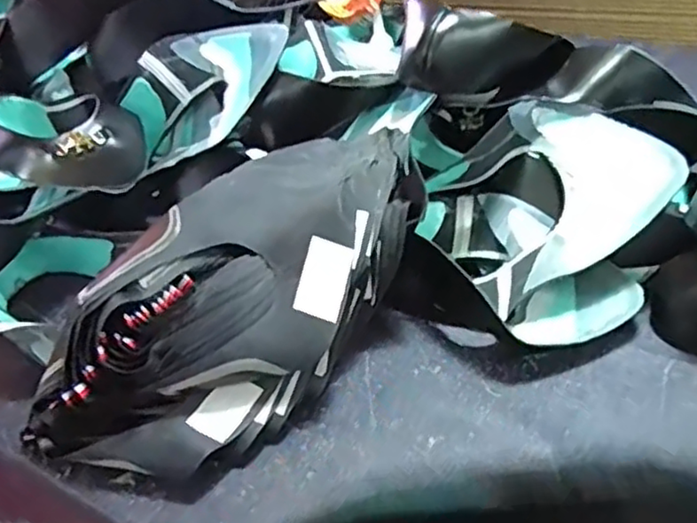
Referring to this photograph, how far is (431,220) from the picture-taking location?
2.058 ft

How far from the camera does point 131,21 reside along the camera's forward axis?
693mm

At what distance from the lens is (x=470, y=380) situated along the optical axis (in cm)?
49.9

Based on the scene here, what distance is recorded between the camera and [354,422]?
47.2 cm

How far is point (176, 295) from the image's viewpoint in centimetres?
45.5

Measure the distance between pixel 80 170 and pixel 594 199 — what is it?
463mm

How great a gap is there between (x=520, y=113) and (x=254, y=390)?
0.314 meters

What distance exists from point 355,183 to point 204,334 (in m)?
0.160

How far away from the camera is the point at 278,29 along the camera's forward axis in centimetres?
60.1

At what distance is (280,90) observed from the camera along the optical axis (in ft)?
1.954

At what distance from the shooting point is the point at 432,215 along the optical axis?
628 mm

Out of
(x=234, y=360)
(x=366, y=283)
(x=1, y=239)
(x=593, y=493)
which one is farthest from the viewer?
(x=1, y=239)

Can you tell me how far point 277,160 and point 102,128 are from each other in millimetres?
201

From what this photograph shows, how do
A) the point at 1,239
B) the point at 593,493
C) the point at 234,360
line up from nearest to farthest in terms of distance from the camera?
the point at 593,493 < the point at 234,360 < the point at 1,239

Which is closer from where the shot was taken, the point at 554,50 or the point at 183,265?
the point at 183,265

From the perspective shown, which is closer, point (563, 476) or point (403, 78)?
point (563, 476)

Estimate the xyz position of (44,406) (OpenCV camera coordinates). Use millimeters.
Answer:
(-212, 101, 470)

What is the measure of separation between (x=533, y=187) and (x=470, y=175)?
5.5 centimetres

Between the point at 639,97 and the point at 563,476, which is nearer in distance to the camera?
the point at 563,476

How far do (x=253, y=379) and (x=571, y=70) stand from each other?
376mm

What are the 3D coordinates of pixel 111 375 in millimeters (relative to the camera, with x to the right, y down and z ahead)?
(-155, 74, 440)

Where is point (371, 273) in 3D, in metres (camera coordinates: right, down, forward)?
(0.018, 0.009, 0.504)

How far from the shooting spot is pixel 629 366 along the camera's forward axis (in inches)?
19.57
